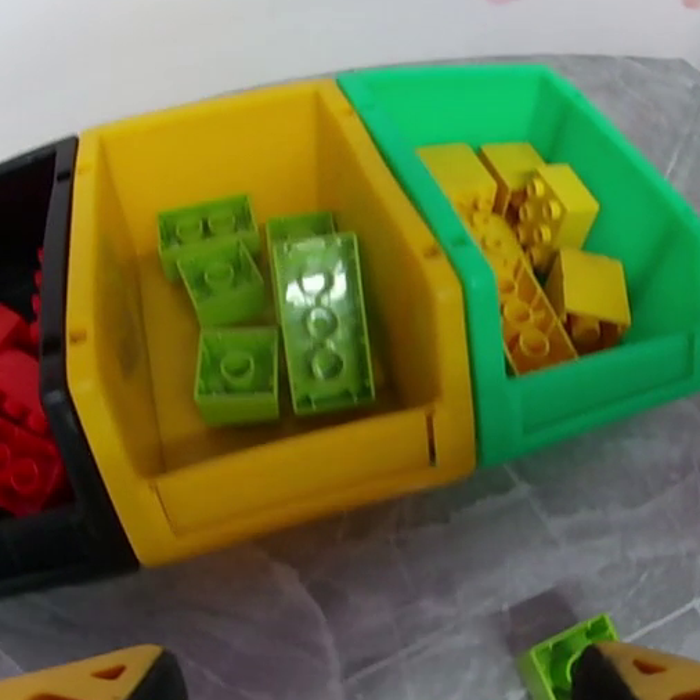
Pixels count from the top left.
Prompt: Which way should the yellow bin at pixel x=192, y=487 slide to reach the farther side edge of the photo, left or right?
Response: right

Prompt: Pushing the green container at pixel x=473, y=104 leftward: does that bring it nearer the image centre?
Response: yes

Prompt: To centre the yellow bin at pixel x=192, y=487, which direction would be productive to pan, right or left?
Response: left

